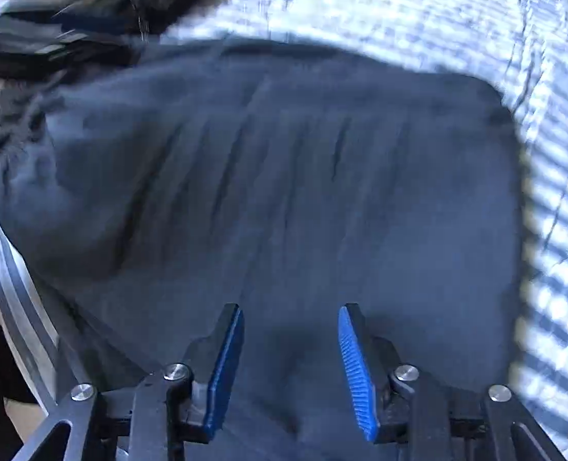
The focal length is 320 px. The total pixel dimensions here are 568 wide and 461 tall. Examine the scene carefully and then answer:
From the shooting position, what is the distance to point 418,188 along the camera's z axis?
0.493 ft

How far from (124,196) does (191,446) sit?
0.147 meters

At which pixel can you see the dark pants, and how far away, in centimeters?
(268, 194), 16.8 centimeters

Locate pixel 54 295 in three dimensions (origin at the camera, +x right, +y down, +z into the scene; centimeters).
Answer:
(-14.2, 4.0, 15.4)

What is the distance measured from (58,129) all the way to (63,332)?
0.551 feet

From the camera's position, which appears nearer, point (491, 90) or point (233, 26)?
point (491, 90)

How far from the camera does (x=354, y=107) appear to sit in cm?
17.6

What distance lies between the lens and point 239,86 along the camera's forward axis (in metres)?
0.199

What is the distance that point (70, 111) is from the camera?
0.211 m

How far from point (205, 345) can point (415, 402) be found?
62 mm

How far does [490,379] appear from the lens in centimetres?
10.7

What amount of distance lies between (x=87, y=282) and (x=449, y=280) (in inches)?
7.61

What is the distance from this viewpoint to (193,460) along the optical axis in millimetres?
115

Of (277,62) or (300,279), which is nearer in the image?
(300,279)

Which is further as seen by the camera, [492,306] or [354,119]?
[354,119]

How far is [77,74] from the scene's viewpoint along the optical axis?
0.234 m

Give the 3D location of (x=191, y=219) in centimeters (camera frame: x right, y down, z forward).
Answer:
(-5.0, -0.6, 16.8)

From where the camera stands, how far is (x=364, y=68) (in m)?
0.190
